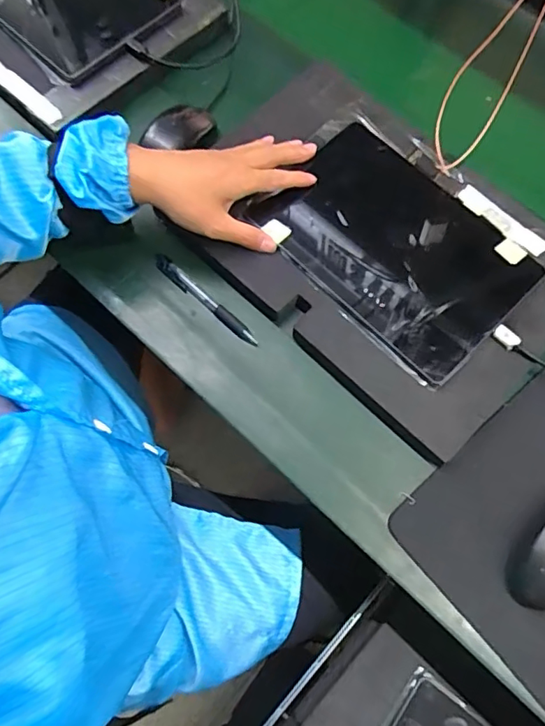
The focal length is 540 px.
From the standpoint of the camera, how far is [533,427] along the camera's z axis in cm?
48.7

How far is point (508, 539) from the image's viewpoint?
46.0 cm

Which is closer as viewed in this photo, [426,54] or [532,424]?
[532,424]

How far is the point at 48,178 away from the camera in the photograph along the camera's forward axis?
452 millimetres

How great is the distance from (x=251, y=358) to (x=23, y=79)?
0.393 metres

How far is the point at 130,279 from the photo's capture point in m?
0.537

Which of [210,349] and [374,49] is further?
[374,49]

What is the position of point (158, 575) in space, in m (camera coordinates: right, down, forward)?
(-0.104, 0.194, 0.492)

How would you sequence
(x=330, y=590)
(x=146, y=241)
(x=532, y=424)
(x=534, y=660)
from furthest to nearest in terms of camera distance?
(x=330, y=590) > (x=146, y=241) > (x=532, y=424) > (x=534, y=660)

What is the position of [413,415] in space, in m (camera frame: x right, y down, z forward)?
(0.126, 0.046, 0.481)

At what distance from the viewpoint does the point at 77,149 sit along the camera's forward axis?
1.491 feet

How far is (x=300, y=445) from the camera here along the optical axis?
492mm

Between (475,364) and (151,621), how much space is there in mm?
385

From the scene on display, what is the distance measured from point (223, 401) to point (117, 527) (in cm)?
14.5

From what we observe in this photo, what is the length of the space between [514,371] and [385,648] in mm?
304

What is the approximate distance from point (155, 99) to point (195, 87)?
49mm

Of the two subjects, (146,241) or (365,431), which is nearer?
(365,431)

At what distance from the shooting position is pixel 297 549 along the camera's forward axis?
2.084ft

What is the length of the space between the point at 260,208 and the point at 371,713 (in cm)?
49.9

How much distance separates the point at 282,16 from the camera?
2.317 ft

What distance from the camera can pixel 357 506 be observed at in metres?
0.474

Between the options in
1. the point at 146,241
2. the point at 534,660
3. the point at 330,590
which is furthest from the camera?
the point at 330,590

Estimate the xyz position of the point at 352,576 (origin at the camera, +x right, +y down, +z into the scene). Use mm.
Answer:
(94, 252, 634)
